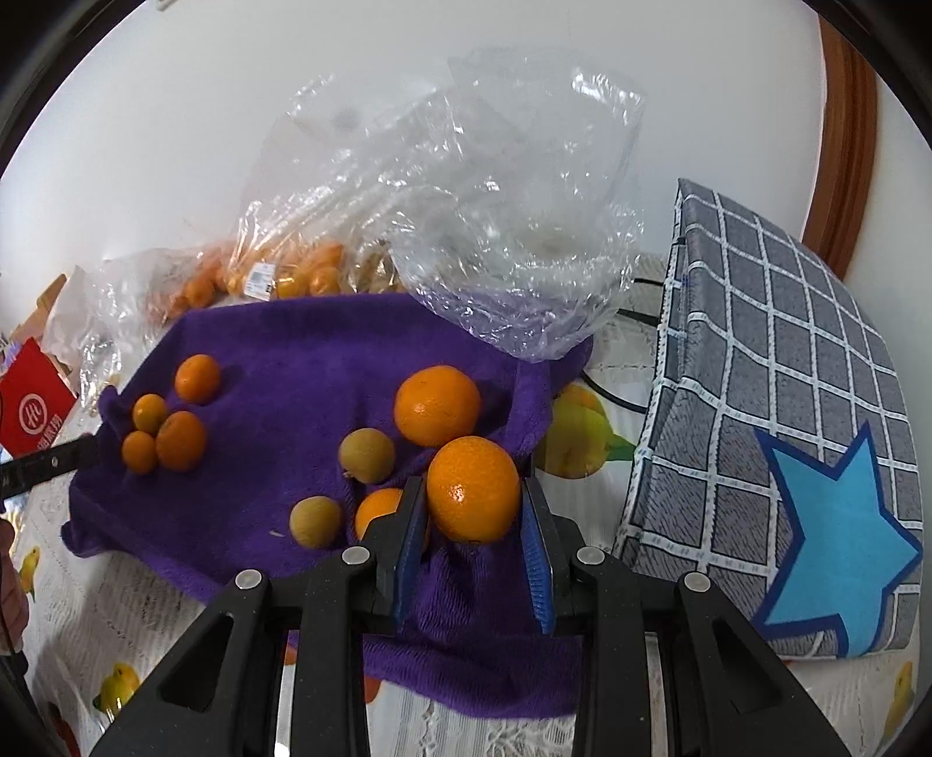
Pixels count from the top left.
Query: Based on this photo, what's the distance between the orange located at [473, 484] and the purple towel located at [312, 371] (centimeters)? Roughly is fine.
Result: 18 cm
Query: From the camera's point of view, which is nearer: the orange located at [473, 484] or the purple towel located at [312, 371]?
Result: The orange
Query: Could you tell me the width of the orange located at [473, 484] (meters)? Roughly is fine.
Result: 0.03 m
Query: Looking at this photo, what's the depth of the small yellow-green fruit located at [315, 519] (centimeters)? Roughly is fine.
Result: 14 cm
